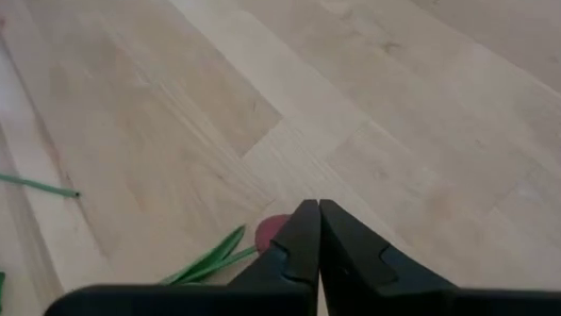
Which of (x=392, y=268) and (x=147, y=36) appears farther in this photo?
(x=147, y=36)

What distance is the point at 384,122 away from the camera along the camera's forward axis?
0.253m

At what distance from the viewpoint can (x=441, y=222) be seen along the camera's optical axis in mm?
221

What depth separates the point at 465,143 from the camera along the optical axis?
23.1cm

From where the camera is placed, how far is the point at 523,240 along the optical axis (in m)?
0.204

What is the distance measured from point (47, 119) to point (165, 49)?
152 millimetres

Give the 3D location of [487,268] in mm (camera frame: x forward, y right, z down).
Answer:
(206, 126, 67)

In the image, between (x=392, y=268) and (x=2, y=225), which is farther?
(x=2, y=225)

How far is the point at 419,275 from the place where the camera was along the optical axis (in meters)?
0.061

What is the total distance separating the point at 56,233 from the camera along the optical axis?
31.7cm

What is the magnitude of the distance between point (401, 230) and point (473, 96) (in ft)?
0.356

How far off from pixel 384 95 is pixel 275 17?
131mm

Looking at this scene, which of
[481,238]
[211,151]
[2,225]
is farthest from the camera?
[2,225]

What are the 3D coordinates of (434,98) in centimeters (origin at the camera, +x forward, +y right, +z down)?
(24.7, 11.3, -4.4)

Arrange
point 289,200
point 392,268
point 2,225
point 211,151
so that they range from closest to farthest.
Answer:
point 392,268
point 289,200
point 211,151
point 2,225

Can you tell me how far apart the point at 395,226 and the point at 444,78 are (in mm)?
115

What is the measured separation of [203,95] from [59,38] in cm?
23.5

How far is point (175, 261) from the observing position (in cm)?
27.1

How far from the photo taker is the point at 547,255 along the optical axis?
19.8 centimetres

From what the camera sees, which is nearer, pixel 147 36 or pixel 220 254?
pixel 220 254

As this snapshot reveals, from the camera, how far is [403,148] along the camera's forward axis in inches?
9.58

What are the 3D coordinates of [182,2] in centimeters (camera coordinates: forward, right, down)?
(36.3, -10.4, -16.5)

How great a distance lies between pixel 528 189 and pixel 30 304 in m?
0.398
